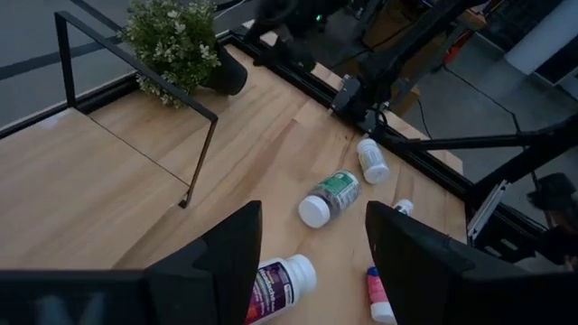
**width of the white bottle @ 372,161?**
approx. 4.6 centimeters

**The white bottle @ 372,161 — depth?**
approx. 60.6 centimeters

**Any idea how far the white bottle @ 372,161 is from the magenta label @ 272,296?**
approx. 36.9 centimeters

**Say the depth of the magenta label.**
approx. 33.2 centimeters

